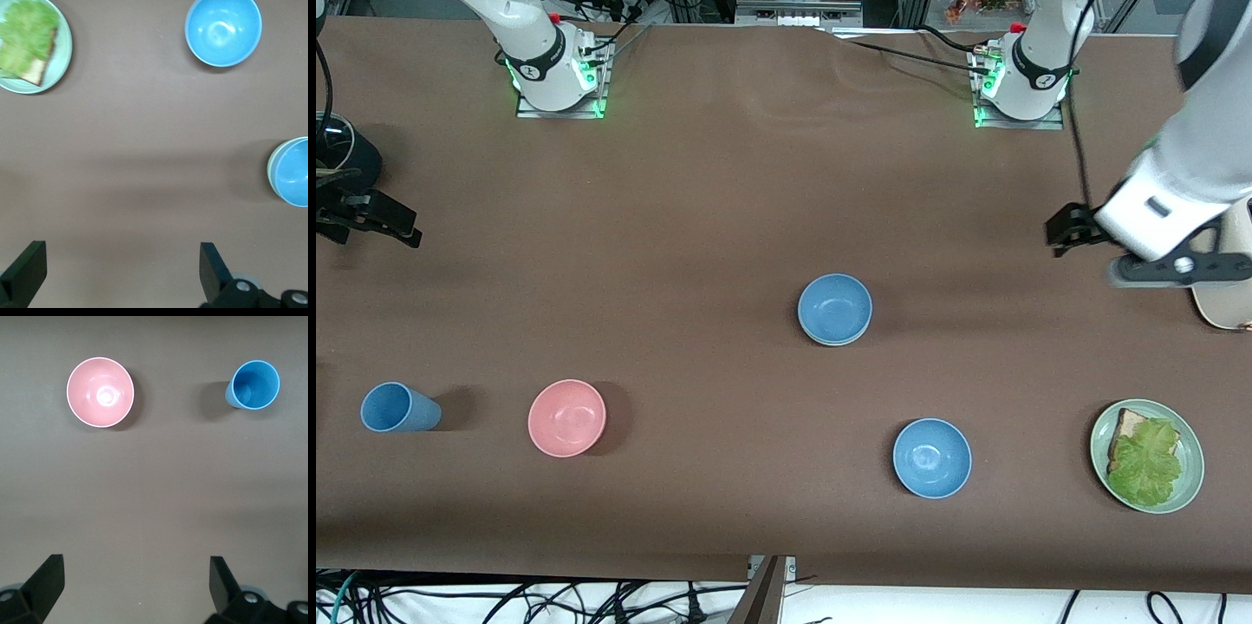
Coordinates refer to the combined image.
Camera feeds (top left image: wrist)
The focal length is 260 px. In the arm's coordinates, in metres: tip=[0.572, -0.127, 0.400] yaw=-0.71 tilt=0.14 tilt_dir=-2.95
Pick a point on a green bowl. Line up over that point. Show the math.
Green bowl: pixel (270, 172)
Spot straight below the gripper: (151, 142)
Gap right in the picture ≈ 0.234 m
Gap up in the picture ≈ -0.055 m
Picture right, in the arm's axes = (cos(yaw), sin(yaw)) = (cos(-0.71), sin(-0.71)) = (0.758, -0.652)
Picture up, in the arm's axes = (-sin(yaw), cos(yaw)) = (0.652, 0.758)
Move = gap right × picture right + gap up × picture up = 0.234 × (0.758, -0.652) + (-0.055) × (0.652, 0.758) = (0.142, -0.194) m
New position = tip + move = (0.572, -0.127) + (0.142, -0.194) = (0.714, -0.321) m
Length of the move = √(0.142² + (-0.194)²) = 0.240 m
Lined up already (within 0.02 m)? 0.240 ≥ 0.02, so no
